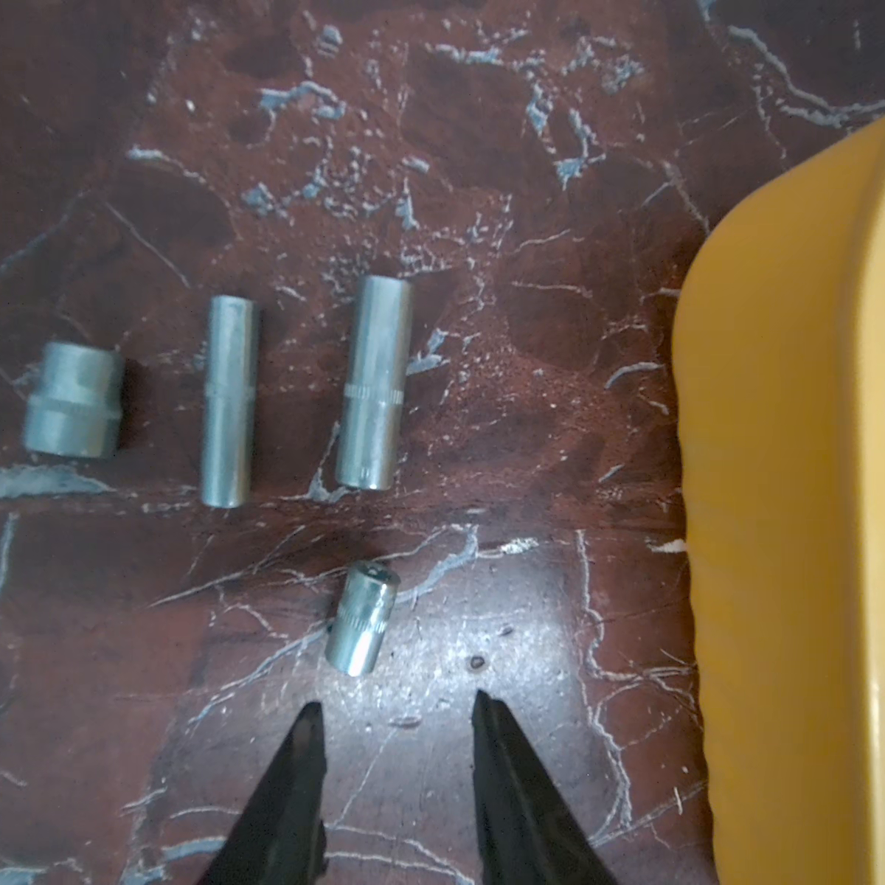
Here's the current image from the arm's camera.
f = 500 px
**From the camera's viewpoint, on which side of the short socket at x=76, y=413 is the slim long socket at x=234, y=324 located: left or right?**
right

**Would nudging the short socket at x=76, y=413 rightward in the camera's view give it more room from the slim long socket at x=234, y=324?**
no

